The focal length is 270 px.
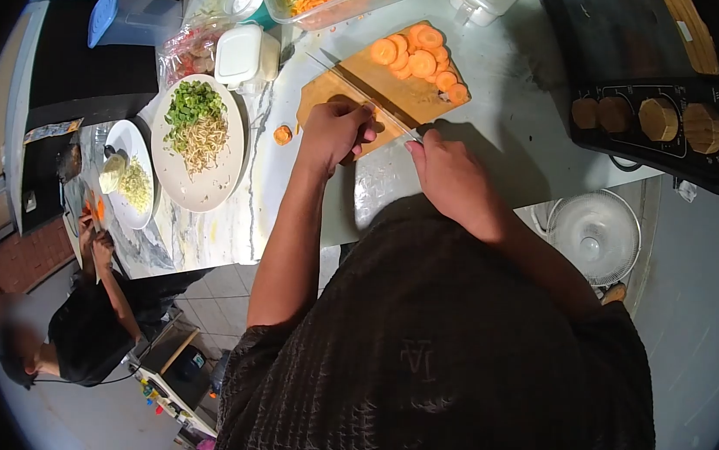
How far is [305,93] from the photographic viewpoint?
0.346 meters

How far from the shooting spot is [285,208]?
0.293 metres

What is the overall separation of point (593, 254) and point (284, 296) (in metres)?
1.210

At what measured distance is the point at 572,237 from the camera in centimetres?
92.8

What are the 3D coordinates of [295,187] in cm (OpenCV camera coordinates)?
(-7.1, -4.1, 28.7)

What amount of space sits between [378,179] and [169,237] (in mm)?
511

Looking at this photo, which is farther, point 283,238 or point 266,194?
point 266,194

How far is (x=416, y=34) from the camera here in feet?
0.912

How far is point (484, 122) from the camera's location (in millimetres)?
329

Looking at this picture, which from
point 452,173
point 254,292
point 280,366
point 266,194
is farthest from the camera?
point 266,194

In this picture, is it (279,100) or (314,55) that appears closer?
(314,55)

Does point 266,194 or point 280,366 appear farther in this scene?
point 266,194

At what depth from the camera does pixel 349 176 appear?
15.48 inches

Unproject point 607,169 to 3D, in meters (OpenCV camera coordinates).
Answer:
(0.435, -0.097, 0.307)

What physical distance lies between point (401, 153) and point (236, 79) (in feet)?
0.843

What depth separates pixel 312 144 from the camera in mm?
282

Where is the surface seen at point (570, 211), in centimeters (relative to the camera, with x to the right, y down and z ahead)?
(101.8, -6.3, 99.2)

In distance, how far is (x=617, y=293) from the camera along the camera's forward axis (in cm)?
100.5

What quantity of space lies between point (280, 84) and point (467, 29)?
0.954 ft

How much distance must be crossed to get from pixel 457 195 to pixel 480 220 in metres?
0.036

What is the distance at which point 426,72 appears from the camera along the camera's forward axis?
294 millimetres

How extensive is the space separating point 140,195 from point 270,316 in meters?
0.464

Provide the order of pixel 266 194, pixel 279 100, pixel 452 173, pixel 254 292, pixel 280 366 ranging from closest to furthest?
pixel 280 366
pixel 452 173
pixel 254 292
pixel 279 100
pixel 266 194
